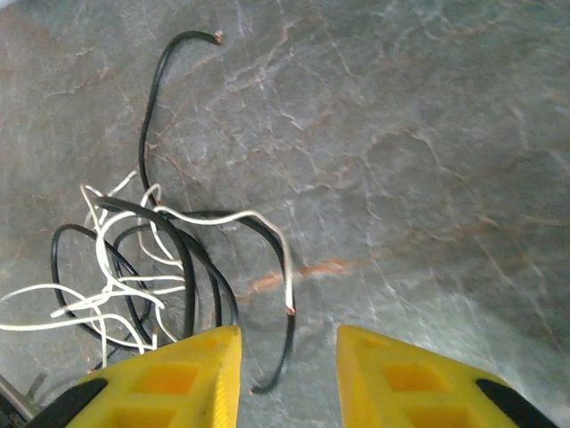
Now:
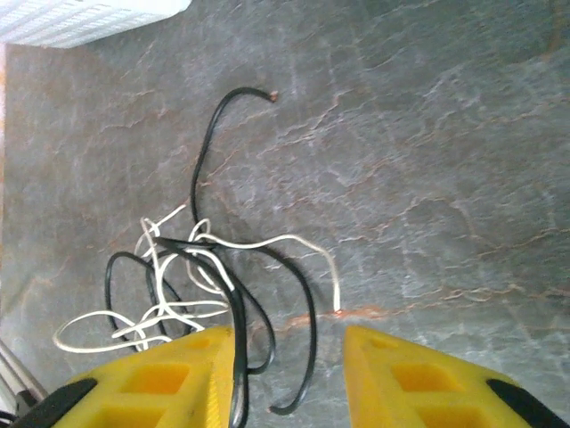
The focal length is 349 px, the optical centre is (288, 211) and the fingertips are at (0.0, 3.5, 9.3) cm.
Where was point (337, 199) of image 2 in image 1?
[293, 145]
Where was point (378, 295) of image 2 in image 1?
[342, 246]
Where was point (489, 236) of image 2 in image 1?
[457, 167]
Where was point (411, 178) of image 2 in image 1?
[371, 112]
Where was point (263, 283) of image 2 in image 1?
[221, 248]
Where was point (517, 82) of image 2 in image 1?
out of view
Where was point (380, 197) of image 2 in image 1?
[338, 137]
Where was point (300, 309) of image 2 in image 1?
[261, 271]
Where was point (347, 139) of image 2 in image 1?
[300, 76]
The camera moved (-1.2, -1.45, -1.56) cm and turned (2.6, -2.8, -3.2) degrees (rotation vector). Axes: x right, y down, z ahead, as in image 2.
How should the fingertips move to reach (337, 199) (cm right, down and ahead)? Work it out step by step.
Same point in image 1: (293, 145)
Lens distortion: small
Corrected for the turn = (293, 145) rotated by (-2.6, 2.8, 3.2) degrees = (313, 162)
Disparity in y = 162 − 199 = -37 px
Pixels from centre = 162 − 211 = -49 px
Depth = (focal length × move down − pixels from centre × move ahead) / disparity = (349 × (-1.45) − (-49) × (-1.56)) / (-37) = (-506.05 − 76.44) / (-37) = -582.49 / (-37) = 15.7 cm
Right of the camera = (x − centre x) × depth / focal length = (337 − 288) × 15.7 / 349 = 2.2 cm
Down from the camera = (y − centre y) × depth / focal length = (199 − 211) × 15.7 / 349 = -0.5 cm
From the fingertips = (right, down, depth) − fingertips = (2.2, -0.5, 15.7) − (0.0, 3.5, 9.3) = (2.2, -4.0, 6.4) cm
Between the fingers? no
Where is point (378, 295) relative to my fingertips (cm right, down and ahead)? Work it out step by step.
Same point in image 1: (342, 246)
Lens distortion: small
Corrected for the turn = (342, 246) rotated by (-2.6, 2.8, 3.2) degrees = (357, 266)
Disparity in y = 266 − 295 = -29 px
Pixels from centre = 266 − 211 = 55 px
Depth = (focal length × move down − pixels from centre × move ahead) / disparity = (349 × (-1.45) − 55 × (-1.56)) / (-29) = (-506.05 − (-85.8)) / (-29) = -420.25 / (-29) = 14.5 cm
Right of the camera = (x − centre x) × depth / focal length = (378 − 288) × 14.5 / 349 = 3.7 cm
Down from the camera = (y − centre y) × depth / focal length = (295 − 211) × 14.5 / 349 = 3.5 cm
From the fingertips = (right, down, depth) − fingertips = (3.7, 3.5, 14.5) − (0.0, 3.5, 9.3) = (3.7, 0.0, 5.2) cm
Between the fingers? no
